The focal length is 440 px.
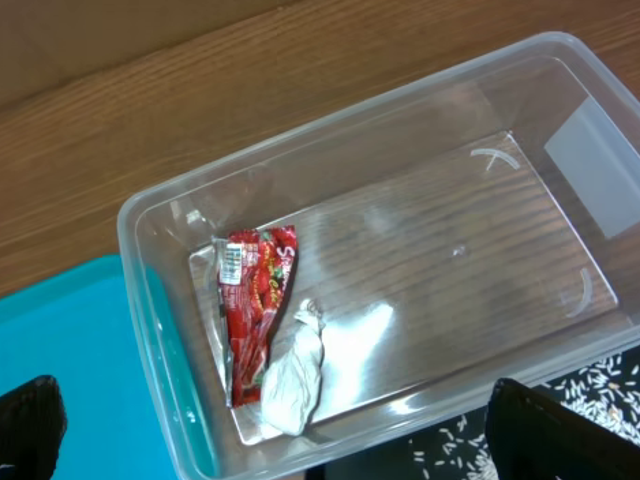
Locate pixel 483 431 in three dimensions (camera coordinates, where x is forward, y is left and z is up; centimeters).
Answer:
(30.8, -10.8, -12.8)

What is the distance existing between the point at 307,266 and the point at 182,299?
0.338 ft

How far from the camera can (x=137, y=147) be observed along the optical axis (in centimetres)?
40.2

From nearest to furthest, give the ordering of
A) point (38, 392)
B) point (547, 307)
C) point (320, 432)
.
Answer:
point (38, 392) → point (320, 432) → point (547, 307)

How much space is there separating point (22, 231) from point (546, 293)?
0.44 m

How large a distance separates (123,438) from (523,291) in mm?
315

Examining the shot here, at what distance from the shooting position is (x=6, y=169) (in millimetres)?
403

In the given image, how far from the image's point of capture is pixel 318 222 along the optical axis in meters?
0.36

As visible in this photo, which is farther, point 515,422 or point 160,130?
point 160,130

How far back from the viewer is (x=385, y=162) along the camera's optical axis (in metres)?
0.35

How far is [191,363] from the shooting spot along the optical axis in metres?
0.33

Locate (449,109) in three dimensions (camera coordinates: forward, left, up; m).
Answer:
(0.318, -0.089, 0.091)

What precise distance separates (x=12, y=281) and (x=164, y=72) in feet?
0.80

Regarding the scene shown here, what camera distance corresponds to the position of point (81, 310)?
35.0cm

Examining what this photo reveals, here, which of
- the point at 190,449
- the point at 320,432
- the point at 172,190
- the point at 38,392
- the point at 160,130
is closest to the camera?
the point at 38,392

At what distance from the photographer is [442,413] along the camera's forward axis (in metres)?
0.23

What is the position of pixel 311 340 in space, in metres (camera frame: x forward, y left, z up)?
(0.315, 0.007, -0.071)

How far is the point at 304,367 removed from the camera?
306 mm

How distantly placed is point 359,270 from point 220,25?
0.952ft

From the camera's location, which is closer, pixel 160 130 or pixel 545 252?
pixel 545 252

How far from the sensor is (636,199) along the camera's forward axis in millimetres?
291

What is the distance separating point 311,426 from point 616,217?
24.8cm

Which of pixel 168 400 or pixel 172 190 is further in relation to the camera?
pixel 172 190
